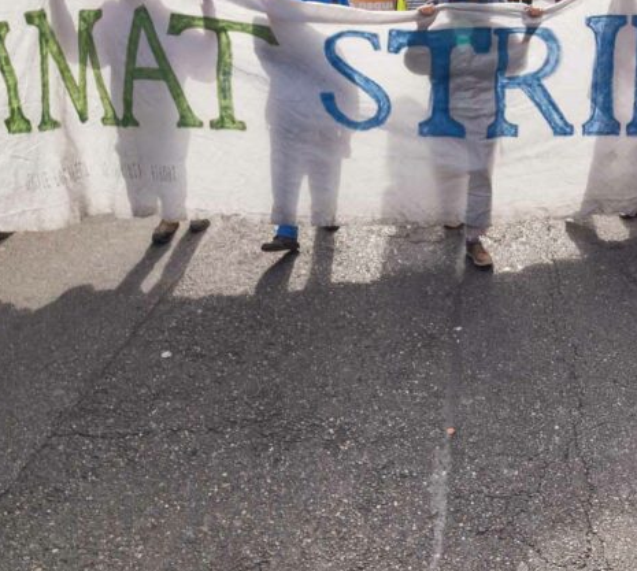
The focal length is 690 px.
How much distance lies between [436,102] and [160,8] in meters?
1.63

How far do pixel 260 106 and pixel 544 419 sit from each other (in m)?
2.37

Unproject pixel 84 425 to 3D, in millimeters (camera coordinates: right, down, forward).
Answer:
(-941, 563, 3145)

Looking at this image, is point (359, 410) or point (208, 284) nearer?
point (359, 410)

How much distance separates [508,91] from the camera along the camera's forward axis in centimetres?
373

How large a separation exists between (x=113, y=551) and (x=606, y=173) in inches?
124

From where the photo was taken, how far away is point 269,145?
4101 mm

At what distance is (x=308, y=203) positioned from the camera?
4.20 m

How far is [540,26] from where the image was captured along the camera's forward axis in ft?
11.7

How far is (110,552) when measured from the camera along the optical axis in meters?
2.56

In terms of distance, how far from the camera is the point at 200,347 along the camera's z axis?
356 centimetres

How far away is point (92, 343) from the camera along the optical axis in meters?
3.68

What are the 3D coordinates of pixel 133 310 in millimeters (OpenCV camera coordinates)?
(-951, 112, 3924)

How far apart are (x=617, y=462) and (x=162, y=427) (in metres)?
1.85

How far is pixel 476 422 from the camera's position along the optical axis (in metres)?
2.87

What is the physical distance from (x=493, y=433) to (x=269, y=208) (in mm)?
2063

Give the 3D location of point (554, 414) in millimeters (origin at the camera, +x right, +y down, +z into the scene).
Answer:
(1006, 545, 2857)

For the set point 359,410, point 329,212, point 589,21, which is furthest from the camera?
point 329,212

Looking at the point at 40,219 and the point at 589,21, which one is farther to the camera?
the point at 40,219

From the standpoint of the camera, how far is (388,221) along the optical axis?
417cm

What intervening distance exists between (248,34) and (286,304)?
152cm

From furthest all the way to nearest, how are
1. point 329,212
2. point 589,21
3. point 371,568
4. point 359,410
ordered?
point 329,212, point 589,21, point 359,410, point 371,568

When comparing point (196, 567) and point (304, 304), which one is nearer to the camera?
point (196, 567)
